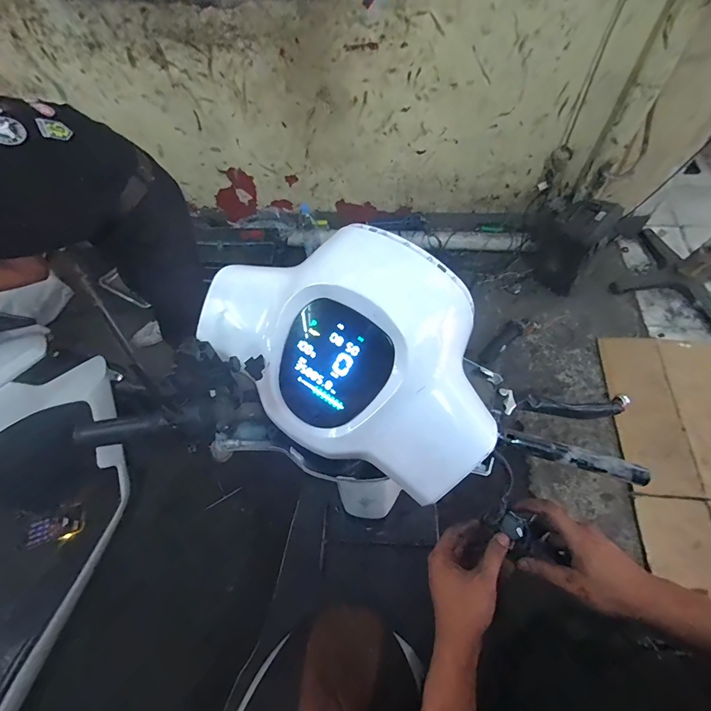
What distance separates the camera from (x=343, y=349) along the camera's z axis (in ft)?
1.262

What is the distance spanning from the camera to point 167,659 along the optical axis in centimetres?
102.3

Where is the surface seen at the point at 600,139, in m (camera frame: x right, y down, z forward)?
(0.869, -0.766, 1.329)

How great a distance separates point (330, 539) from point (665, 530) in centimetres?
102.5

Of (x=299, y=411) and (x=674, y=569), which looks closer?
(x=299, y=411)

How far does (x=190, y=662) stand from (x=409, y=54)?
196.9cm

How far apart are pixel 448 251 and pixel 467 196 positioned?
25.6 centimetres

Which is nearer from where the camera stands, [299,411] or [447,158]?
[299,411]

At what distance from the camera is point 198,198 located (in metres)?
1.797

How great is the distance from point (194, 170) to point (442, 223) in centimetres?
115.0

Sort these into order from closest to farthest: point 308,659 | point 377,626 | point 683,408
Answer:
1. point 308,659
2. point 377,626
3. point 683,408

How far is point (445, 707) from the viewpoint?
0.343 metres

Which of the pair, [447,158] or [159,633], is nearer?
[159,633]

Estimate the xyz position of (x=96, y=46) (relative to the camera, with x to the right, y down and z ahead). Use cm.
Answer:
(-88.8, -106.0, 128.9)

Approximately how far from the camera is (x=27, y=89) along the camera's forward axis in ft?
4.639

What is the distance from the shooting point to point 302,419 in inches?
15.76

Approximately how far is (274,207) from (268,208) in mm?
32

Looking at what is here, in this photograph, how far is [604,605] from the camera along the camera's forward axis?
14.94 inches

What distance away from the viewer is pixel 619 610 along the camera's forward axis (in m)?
0.373

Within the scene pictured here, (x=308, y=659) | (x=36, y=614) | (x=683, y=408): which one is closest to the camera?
(x=308, y=659)

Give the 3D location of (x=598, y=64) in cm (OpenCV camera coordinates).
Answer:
(75.9, -91.0, 117.3)

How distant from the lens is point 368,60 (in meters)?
1.263

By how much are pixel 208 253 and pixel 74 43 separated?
0.795 metres
